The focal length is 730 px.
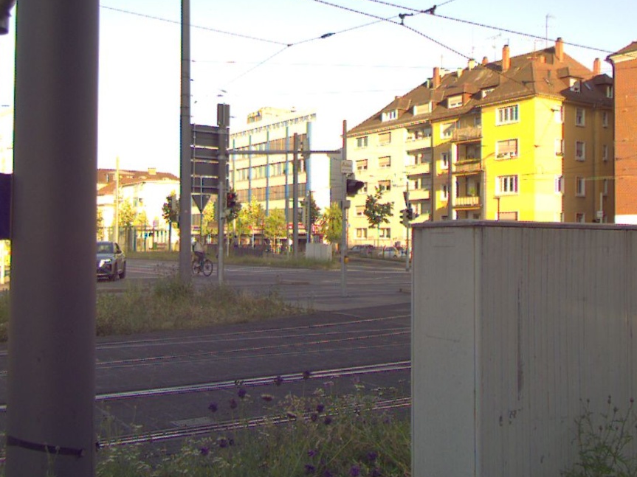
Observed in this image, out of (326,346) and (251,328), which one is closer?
(326,346)

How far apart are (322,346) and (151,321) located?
3.39 meters

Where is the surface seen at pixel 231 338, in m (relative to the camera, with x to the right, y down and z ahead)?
(-1.25, 1.35, 10.15)

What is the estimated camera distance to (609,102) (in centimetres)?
6376

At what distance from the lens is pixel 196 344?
9689mm

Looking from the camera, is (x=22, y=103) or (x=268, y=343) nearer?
(x=22, y=103)

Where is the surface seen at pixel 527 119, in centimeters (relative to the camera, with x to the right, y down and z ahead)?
(1887, -1059, 6925)

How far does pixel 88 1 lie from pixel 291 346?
7.79 m

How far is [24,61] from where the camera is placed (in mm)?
2053

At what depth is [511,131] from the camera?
7066 centimetres

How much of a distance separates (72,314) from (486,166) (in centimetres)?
6530

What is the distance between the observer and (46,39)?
2.04 meters

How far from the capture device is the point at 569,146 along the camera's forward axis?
72.5m

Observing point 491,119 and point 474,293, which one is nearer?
point 474,293

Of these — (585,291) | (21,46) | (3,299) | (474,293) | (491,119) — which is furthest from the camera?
(491,119)

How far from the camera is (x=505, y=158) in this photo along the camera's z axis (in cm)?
7117

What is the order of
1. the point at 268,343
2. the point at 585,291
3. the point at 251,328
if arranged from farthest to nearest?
the point at 251,328 → the point at 268,343 → the point at 585,291

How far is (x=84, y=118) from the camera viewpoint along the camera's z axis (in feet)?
7.19

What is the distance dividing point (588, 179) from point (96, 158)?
77.1 metres

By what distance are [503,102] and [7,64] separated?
72798 mm

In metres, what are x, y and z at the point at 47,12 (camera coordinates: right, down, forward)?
(-0.80, -0.64, 2.05)

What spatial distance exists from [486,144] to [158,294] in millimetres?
63151

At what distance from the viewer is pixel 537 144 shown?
69.8 meters
